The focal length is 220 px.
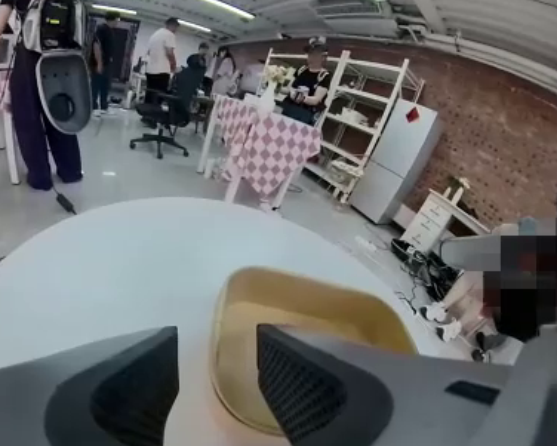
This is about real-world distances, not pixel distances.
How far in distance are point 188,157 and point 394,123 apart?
2445mm

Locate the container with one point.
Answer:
(325,307)

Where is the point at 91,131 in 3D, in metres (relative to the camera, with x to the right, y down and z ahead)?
(-2.232, -1.177, 1.990)

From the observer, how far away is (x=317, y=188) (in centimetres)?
316.2

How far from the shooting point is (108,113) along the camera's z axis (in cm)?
289.0

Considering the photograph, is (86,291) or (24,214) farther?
(24,214)

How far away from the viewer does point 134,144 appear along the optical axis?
6.495 feet

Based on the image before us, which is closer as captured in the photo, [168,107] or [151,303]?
[151,303]

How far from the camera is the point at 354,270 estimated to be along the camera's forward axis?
36.4cm

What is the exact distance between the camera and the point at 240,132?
1.368 m

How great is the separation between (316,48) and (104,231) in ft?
7.764

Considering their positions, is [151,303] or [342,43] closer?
[151,303]

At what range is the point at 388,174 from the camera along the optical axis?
2.642m

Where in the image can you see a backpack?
(45, 62)

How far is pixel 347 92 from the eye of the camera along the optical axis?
116.25 inches

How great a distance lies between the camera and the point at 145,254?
21.8cm

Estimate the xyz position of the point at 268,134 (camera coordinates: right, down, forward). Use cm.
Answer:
(-4.8, -59.5, 144.8)

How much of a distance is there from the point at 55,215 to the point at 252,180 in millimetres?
1315

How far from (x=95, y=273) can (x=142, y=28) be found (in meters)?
7.387
